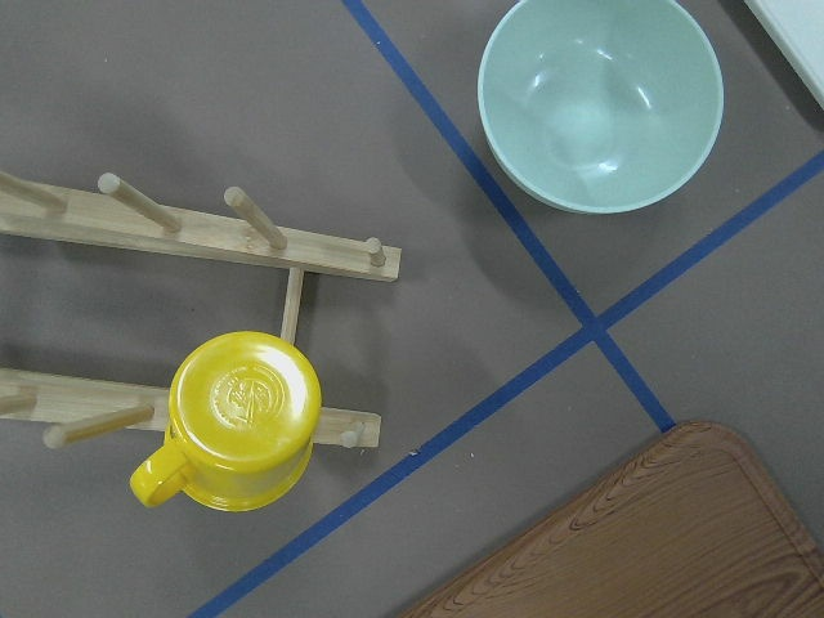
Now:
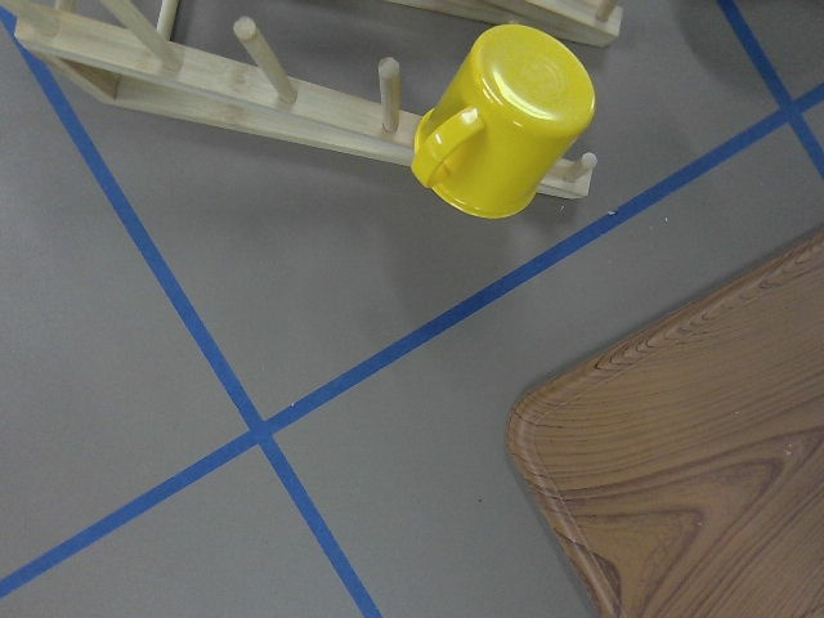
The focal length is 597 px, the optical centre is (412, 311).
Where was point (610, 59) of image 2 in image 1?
[400, 293]
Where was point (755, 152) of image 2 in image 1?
[560, 375]
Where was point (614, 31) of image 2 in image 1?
[393, 273]
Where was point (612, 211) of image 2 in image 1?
[414, 452]
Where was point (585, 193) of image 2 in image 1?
[375, 445]
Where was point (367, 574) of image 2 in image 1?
out of view
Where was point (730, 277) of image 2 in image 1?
[546, 511]
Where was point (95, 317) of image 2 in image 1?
out of view
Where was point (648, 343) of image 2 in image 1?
[457, 597]
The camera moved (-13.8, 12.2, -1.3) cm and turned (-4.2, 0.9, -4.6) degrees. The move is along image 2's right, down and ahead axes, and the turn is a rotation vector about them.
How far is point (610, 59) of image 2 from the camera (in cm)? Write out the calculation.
Same point in image 1: (400, 293)
Lens distortion: small
With the camera's turn undone = (400, 293) rotated by (4.2, -0.9, 4.6) degrees = (394, 248)
Shift in x = 394 - 610 = -216 px
Pixels from centre = 394 - 412 = -18 px
Depth = (focal length * move right - pixels from centre * move ahead) / shift = (597 * (-13.8) - (-18) * (-1.3)) / (-216) = (-8238.6 - 23.4) / (-216) = -8262 / (-216) = 38.2 cm
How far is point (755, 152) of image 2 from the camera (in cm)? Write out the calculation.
Same point in image 1: (560, 375)
Lens distortion: small
With the camera's turn undone = (560, 375) rotated by (4.2, -0.9, 4.6) degrees = (545, 342)
Shift in x = 545 - 755 = -210 px
Pixels from centre = 545 - 412 = 133 px
Depth = (focal length * move right - pixels from centre * move ahead) / shift = (597 * (-13.8) - 133 * (-1.3)) / (-210) = (-8238.6 - (-172.9)) / (-210) = -8065.7 / (-210) = 38.4 cm
